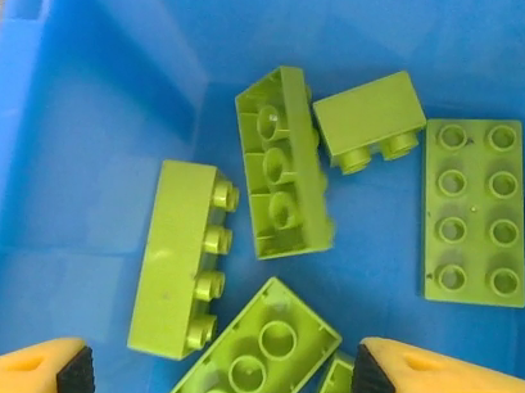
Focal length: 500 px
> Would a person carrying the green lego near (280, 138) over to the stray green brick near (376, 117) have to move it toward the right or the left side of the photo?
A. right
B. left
A.
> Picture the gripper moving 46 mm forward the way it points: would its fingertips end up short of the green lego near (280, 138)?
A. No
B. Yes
B.
